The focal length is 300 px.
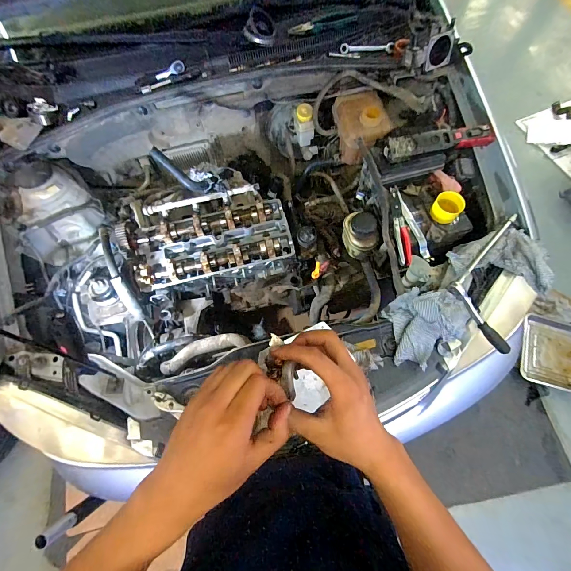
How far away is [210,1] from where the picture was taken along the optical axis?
0.80m

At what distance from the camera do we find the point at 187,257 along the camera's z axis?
853mm

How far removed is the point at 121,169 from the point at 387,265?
936mm

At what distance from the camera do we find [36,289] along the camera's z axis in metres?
0.86

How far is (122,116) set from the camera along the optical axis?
0.82 m

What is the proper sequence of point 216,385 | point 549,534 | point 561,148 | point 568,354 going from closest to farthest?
point 216,385, point 549,534, point 568,354, point 561,148

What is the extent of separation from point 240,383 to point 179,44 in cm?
99.9

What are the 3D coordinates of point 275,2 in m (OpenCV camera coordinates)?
(-0.027, -0.755, 0.791)

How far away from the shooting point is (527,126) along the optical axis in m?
1.96

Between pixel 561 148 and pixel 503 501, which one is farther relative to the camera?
pixel 561 148

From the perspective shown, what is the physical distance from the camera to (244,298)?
3.638 ft

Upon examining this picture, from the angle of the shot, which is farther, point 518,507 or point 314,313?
point 518,507

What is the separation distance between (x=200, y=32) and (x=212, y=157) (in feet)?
1.14

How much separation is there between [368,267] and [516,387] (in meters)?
1.11

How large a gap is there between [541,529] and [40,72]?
7.692 feet

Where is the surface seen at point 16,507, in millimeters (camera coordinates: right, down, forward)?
(-1235, 1017, 1362)

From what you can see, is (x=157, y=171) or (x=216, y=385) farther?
(x=157, y=171)

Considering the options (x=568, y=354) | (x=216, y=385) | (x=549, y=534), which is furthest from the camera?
(x=568, y=354)

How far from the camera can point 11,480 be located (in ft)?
4.39

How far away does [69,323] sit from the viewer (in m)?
0.59

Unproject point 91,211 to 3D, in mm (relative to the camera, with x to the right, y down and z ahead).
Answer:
(-573, -219, 877)

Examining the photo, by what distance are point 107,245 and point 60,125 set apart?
0.36 metres

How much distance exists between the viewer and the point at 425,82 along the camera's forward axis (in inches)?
32.97
